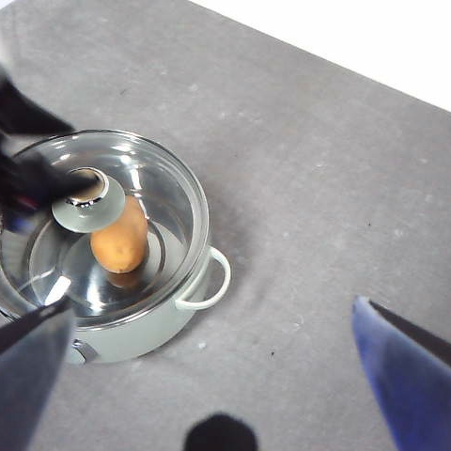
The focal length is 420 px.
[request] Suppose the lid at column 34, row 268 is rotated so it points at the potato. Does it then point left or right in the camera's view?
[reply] right
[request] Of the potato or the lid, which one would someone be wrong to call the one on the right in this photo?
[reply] the lid
